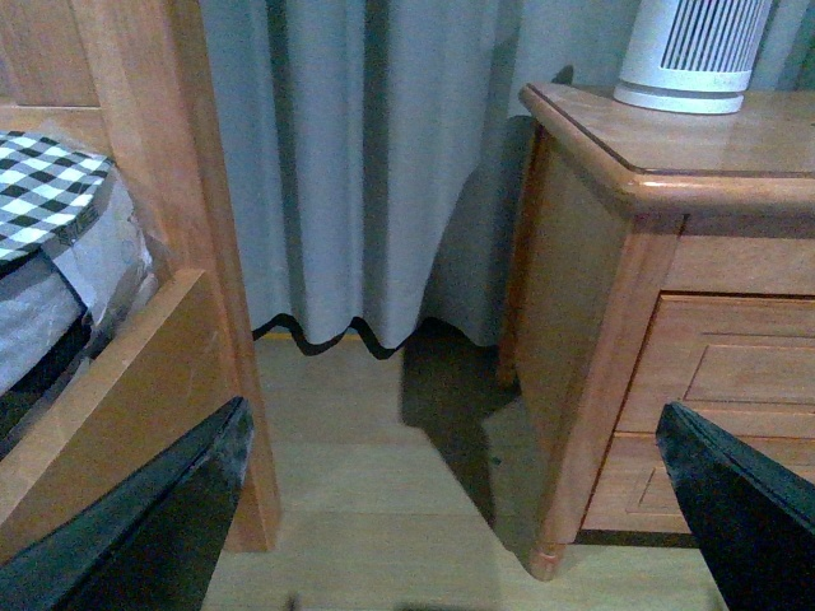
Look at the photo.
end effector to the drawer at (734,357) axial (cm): 26.4
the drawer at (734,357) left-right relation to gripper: right
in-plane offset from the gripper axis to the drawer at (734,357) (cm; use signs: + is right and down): [26.2, 17.0]
